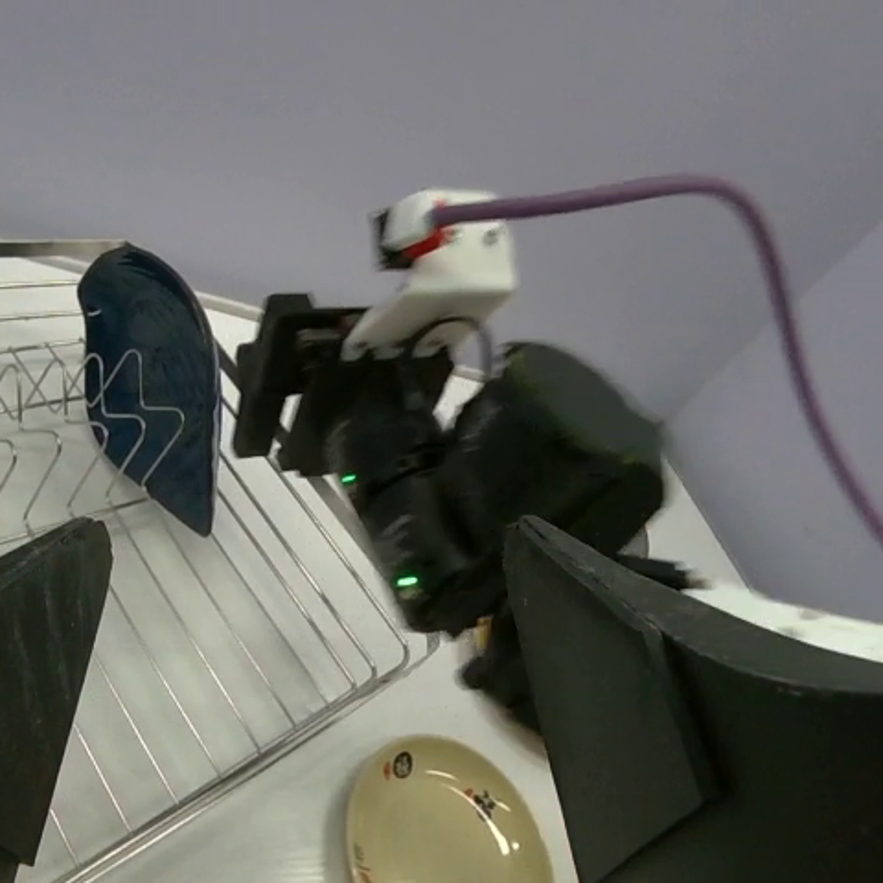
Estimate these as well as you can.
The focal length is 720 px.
the navy plate @ (138, 308) left/right from fingers (centimetres; positive means right): -13
the tan plate @ (433, 814) side relative to gripper (left/right): right
the tan plate @ (433, 814) distance along gripper axis (centimetres): 3
